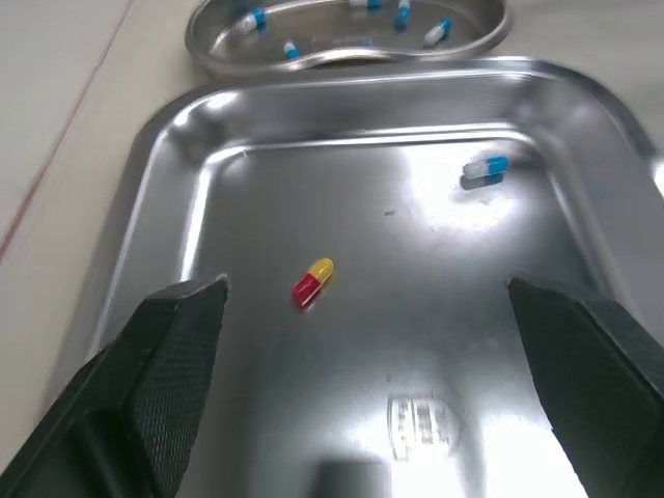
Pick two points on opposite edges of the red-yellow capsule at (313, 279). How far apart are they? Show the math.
Real span ≈ 2.0 cm
Opposite edges: (296, 300), (331, 260)
Apparent span = √((331 - 296)² + (300 - 260)²) = 53 px
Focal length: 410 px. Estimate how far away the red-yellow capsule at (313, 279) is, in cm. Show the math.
Depth = focal length · real span / apparent span = 410 · 2.0 / 53 = 15.5 cm
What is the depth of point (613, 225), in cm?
15.2
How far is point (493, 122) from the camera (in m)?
0.195
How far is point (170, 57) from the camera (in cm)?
25.0
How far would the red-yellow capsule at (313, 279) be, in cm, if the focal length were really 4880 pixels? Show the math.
Depth = focal length · real span / apparent span = 4880 · 2.0 / 53 = 184.2 cm
